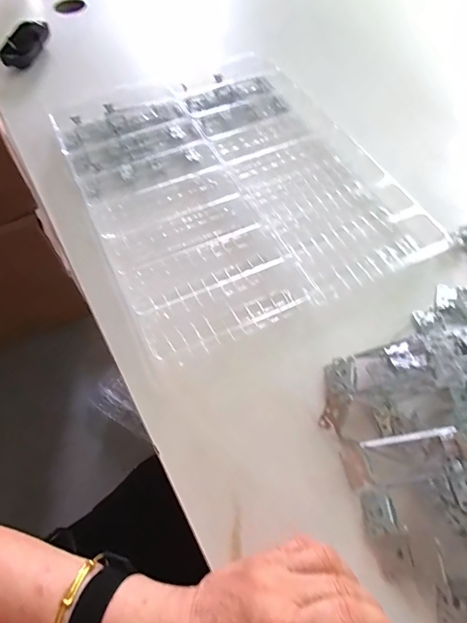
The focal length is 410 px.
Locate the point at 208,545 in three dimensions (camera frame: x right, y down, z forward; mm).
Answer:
(-19, 182, 319)

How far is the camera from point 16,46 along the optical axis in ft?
2.083

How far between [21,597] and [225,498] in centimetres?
15.3

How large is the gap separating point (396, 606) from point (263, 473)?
0.130 meters

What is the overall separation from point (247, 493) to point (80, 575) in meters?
0.136

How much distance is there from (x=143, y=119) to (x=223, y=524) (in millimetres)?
510

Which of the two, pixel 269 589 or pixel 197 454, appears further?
pixel 197 454

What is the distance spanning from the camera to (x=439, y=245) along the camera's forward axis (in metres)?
0.422

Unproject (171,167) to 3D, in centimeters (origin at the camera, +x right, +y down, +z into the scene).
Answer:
(-7.8, -18.3, 51.9)

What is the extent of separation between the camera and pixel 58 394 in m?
1.290

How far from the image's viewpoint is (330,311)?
0.415 m

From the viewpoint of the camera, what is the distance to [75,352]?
4.114 ft

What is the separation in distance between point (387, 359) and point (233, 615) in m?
0.230

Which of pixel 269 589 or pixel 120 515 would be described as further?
pixel 120 515

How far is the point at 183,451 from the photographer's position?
34.6 centimetres

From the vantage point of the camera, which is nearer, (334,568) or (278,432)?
(334,568)

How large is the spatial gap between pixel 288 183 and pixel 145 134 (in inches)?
7.87

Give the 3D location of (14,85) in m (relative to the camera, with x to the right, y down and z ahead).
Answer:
(-0.338, -0.349, 0.632)

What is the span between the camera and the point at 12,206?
2.829ft

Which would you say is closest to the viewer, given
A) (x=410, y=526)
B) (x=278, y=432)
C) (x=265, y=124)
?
(x=410, y=526)

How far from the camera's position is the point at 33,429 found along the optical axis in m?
1.277

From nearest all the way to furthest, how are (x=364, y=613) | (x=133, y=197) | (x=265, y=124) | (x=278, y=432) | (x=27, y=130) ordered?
(x=364, y=613), (x=278, y=432), (x=133, y=197), (x=265, y=124), (x=27, y=130)

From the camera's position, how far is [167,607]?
0.268 metres
